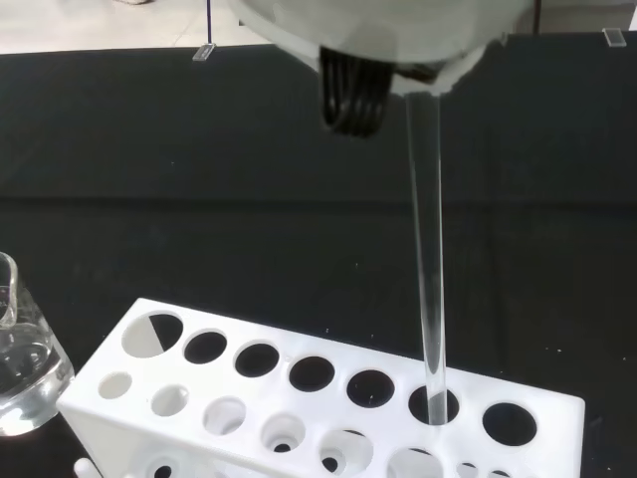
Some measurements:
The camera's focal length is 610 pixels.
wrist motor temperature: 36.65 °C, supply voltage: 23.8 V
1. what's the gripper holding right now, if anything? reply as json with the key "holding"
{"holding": "clear glass rod"}
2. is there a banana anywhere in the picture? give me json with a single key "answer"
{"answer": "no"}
3. Is the white test tube rack at pixel (328, 399) in front of pixel (248, 183), as seen from the camera? Reply YES or NO.
YES
4. Pixel (297, 143) to pixel (300, 294), how far? Round it.
The distance is about 21 centimetres.
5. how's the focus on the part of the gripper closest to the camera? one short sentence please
the gripper up close at the top looks a bit blurry.
6. Please compute the straight-line distance between the white test tube rack at pixel (328, 399) and pixel (248, 183). Round it.
About 32 centimetres apart.
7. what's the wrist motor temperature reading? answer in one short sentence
the wrist motor temperature is 36.65 °C.
